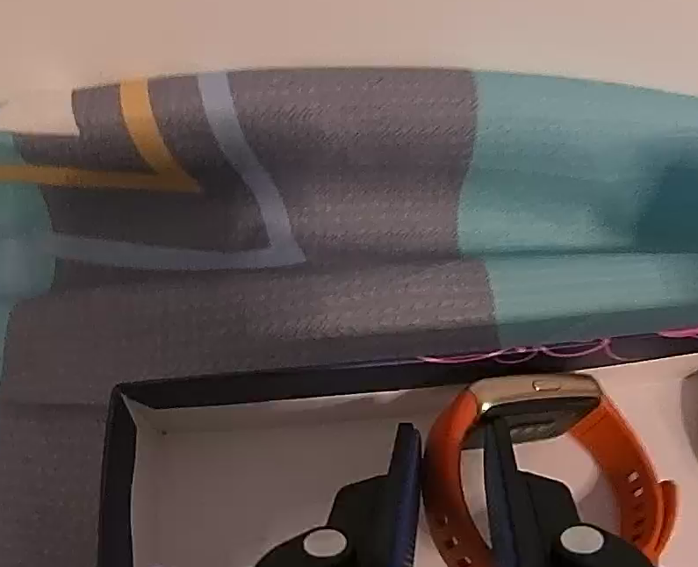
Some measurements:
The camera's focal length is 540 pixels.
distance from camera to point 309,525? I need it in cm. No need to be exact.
approx. 13 cm
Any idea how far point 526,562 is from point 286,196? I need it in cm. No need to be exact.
approx. 16 cm
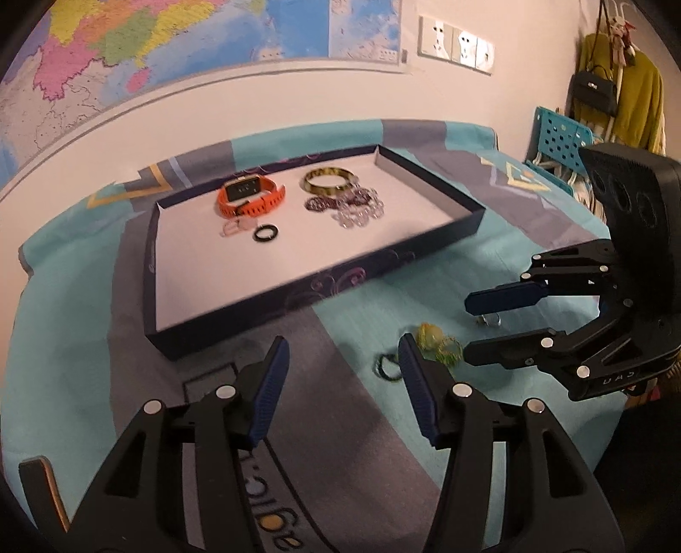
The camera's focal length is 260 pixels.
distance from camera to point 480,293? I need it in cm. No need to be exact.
approx. 16 cm
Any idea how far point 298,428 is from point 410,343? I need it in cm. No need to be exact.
approx. 8 cm
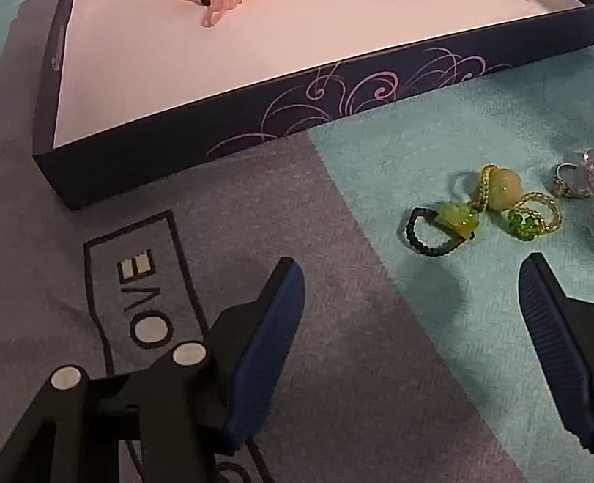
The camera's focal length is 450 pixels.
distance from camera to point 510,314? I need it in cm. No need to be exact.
approx. 14 cm
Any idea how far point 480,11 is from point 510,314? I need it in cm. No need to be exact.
approx. 19 cm
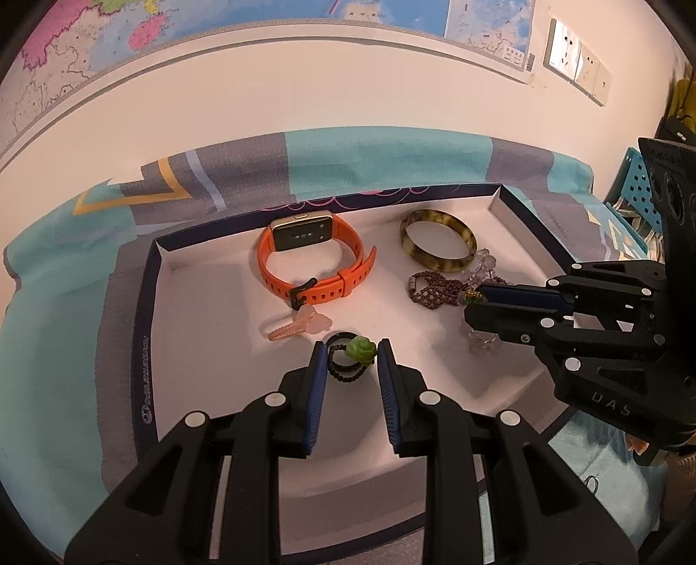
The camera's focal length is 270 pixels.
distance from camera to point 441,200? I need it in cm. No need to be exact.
approx. 21 cm
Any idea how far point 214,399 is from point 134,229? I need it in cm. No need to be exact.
approx. 21 cm
